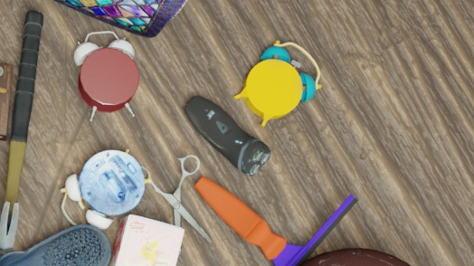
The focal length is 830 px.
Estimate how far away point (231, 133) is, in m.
1.16
